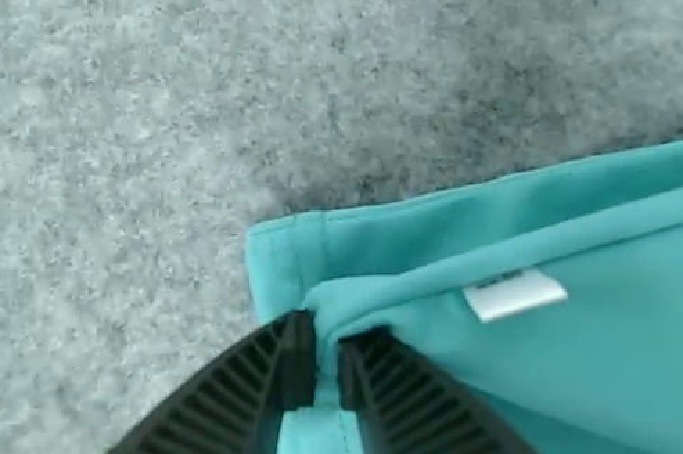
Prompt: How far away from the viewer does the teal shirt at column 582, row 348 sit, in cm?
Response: 12.7 centimetres.

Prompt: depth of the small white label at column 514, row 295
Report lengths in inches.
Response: 4.7 inches.

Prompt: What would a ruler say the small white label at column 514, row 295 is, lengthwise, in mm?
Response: 18 millimetres.

